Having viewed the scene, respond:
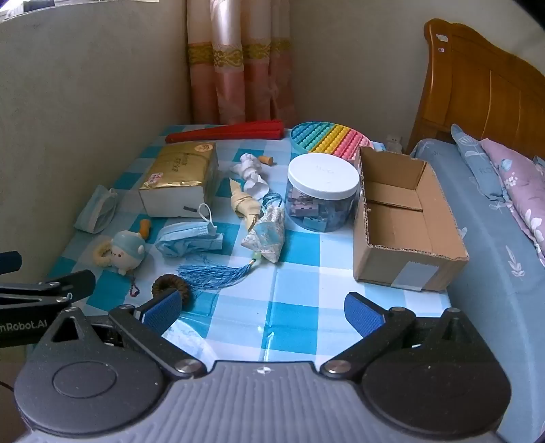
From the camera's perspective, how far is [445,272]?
234mm

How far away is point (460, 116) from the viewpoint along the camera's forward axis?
0.801 metres

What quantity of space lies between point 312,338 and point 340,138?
0.451 metres

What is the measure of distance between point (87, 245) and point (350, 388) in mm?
386

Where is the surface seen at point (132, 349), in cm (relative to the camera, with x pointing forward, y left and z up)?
(7.3, 4.6, -4.0)

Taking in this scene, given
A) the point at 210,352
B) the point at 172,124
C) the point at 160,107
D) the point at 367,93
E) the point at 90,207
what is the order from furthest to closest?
the point at 367,93 → the point at 172,124 → the point at 160,107 → the point at 90,207 → the point at 210,352

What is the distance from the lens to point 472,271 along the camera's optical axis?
529 millimetres

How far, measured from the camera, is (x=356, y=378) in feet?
0.189

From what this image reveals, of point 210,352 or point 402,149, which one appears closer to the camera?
point 210,352

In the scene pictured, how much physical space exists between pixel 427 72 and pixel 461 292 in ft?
2.997

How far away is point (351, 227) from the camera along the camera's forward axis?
0.347 metres

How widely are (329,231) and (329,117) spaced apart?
1.016 meters

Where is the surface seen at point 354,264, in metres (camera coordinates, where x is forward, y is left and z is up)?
(0.294, -0.107, -0.037)

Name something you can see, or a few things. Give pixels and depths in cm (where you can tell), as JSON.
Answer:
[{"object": "crumpled blue face mask", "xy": [189, 238], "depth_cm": 28.8}, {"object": "red folded fan", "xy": [224, 133], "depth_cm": 52.9}, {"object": "brown hair ring", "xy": [169, 284]}, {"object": "rainbow pop toy", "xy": [330, 137], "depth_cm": 53.2}, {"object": "blue checked tablecloth", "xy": [300, 272], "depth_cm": 29.3}, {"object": "white lid", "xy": [322, 194], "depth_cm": 29.6}]

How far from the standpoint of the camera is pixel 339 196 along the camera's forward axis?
0.298 m

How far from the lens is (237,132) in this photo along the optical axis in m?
0.529

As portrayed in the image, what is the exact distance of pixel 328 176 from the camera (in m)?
0.313

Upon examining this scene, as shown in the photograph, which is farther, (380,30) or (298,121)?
(298,121)
